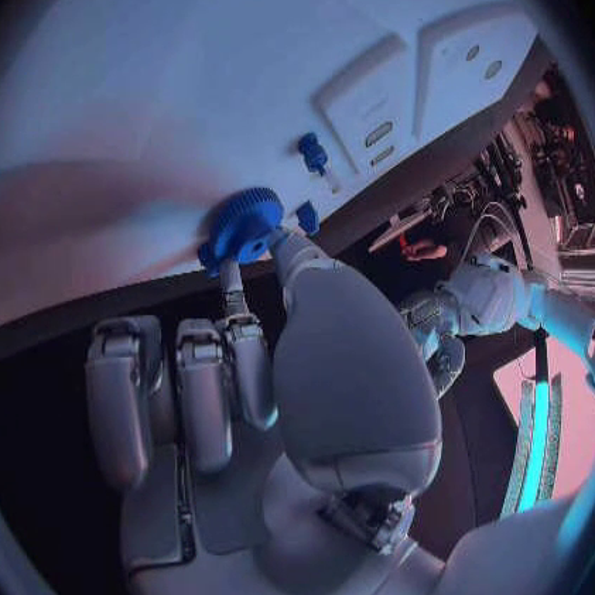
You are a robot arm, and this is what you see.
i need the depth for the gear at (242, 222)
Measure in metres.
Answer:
It's roughly 0.121 m from the lens.
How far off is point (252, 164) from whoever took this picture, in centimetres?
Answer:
Estimated at 9.8 cm.
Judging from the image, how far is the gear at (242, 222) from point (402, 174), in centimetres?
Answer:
~24.5 cm
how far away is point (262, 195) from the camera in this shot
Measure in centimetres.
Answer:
It's roughly 11.9 cm from the lens.
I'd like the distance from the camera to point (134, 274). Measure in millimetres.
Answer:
It's 115 mm away.
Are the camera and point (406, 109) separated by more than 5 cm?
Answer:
yep
